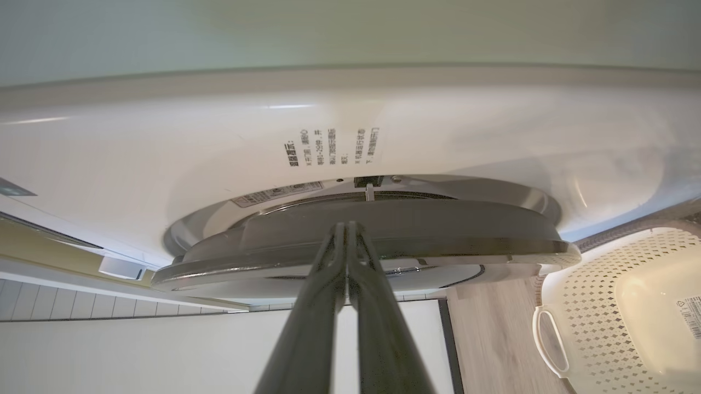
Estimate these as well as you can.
Measured from the camera, pixel (644,267) is 387 millimetres away.
Measured from the camera, pixel (615,233) is 328 millimetres away.
Measured from the camera, pixel (626,247) is 345 millimetres away.
Between pixel (644,267) and pixel (615,233), the distance is 137 millimetres.
